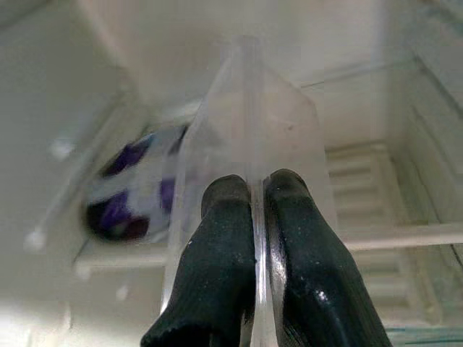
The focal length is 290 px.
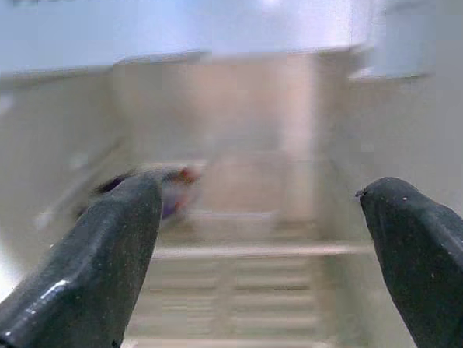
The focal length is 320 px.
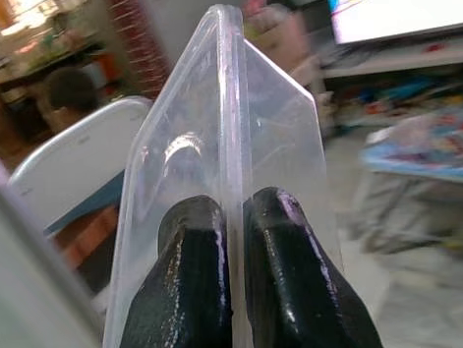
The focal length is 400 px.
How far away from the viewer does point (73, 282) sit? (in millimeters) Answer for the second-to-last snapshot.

Point (73, 282) sits about 57 mm away.

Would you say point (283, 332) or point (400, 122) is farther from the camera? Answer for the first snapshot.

Point (400, 122) sits farther back.

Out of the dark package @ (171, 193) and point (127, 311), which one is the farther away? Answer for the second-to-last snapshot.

The dark package @ (171, 193), by depth.

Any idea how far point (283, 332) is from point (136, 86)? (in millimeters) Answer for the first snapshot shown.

380 mm

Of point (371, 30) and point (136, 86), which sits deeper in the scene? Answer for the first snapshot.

Point (136, 86), by depth.

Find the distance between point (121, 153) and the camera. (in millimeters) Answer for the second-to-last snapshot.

Roughly 483 mm from the viewpoint.

